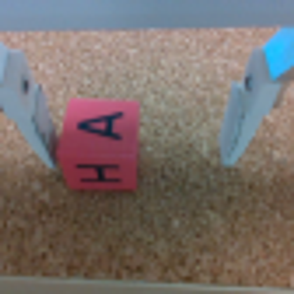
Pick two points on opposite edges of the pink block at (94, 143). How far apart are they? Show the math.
True size ≈ 3.2 cm
Edge pixels: (61, 143), (138, 143)
Size in pixels = 138 - 61 = 77 px
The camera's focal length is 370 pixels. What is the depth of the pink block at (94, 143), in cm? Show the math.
Distance from the camera = focal length · true size / size in pixels = 370 · 3.2 / 77 = 15.4 cm
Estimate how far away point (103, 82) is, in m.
0.223
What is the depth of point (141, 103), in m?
0.215
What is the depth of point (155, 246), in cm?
16.9
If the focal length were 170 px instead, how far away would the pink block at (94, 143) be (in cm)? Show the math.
Distance from the camera = focal length · true size / size in pixels = 170 · 3.2 / 77 = 7.1 cm
